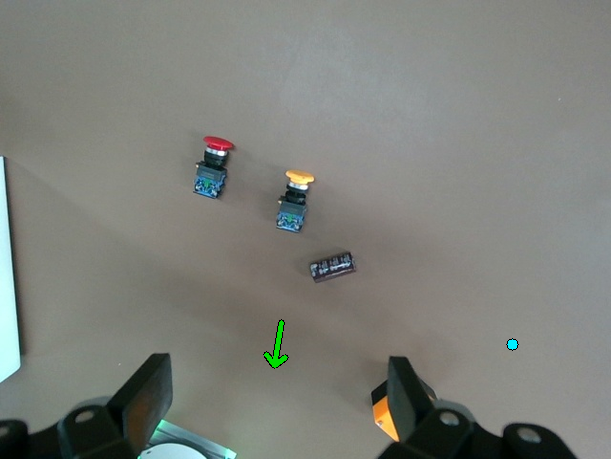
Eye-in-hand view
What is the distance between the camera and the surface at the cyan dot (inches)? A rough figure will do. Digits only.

22

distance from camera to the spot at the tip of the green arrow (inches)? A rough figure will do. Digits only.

23

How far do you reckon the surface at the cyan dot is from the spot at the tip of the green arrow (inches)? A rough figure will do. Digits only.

15

